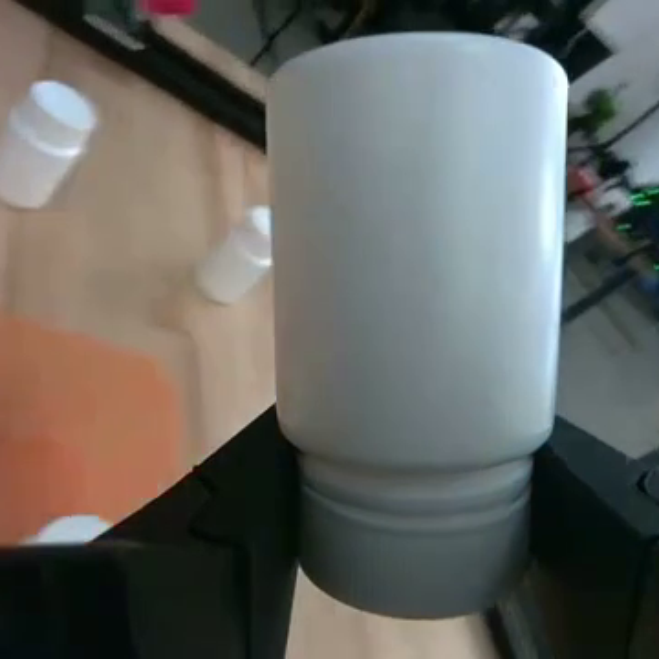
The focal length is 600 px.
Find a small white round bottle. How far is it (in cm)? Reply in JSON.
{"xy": [39, 147], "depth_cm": 33.3}
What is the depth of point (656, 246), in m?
4.056
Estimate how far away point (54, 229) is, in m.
0.370
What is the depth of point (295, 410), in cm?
8.3
